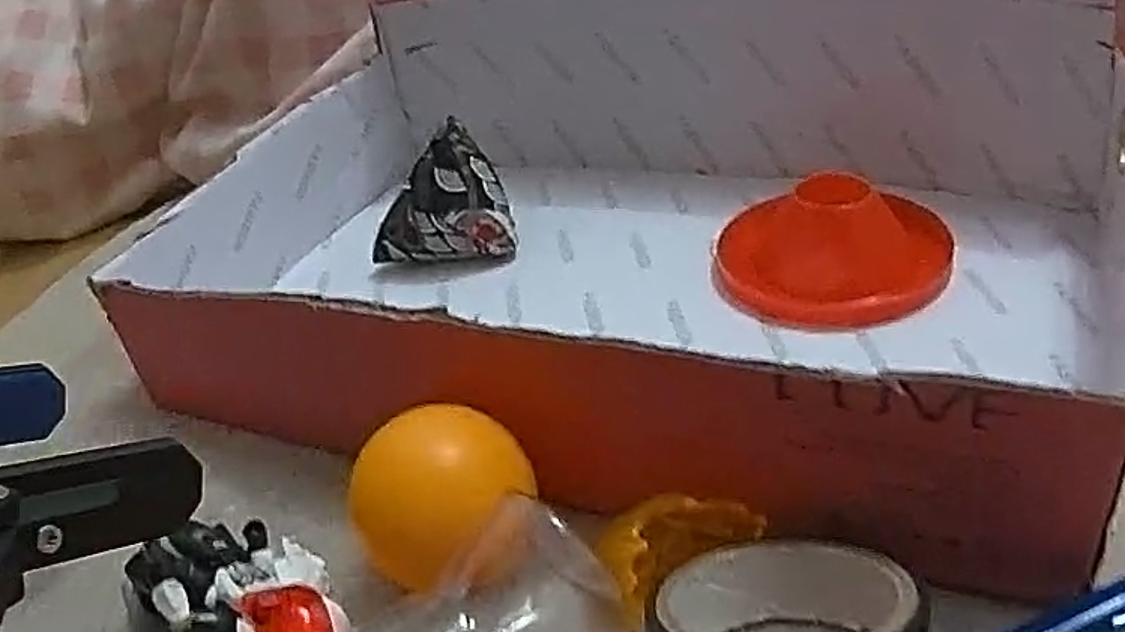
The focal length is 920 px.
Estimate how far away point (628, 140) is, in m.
0.330
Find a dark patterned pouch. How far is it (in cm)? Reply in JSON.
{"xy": [442, 200], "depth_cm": 28.1}
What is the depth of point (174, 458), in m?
0.160
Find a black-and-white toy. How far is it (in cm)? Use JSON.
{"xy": [221, 575], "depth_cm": 17.9}
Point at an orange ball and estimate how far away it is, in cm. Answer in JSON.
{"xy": [439, 493], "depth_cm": 17.3}
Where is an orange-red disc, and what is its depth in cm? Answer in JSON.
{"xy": [837, 267], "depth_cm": 25.0}
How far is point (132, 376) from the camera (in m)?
0.286
